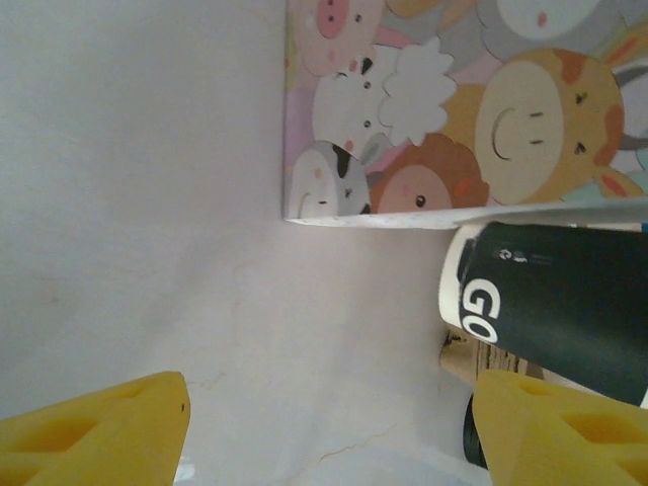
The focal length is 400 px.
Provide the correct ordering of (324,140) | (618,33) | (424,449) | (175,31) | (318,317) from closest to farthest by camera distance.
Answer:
(618,33) < (175,31) < (324,140) < (318,317) < (424,449)

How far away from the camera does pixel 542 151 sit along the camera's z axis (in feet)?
0.44

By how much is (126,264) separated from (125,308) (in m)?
0.02

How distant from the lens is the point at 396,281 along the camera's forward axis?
0.32 m

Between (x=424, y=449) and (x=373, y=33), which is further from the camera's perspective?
(x=424, y=449)

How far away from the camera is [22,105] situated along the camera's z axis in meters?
0.14

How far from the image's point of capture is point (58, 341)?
5.74 inches

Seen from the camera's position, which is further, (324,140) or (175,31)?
(324,140)

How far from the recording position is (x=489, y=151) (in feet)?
0.47

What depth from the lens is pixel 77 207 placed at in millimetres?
150

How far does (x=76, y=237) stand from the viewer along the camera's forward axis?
15.0 cm

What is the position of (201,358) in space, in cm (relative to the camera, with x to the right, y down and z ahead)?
(-5.9, 5.6, 19.1)

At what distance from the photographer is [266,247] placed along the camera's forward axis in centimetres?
22.0

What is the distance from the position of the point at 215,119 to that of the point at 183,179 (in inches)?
1.38

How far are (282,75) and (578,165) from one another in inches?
6.36

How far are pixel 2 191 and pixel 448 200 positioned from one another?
161 millimetres

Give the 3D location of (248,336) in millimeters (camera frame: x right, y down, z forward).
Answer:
(-40, 50, 212)
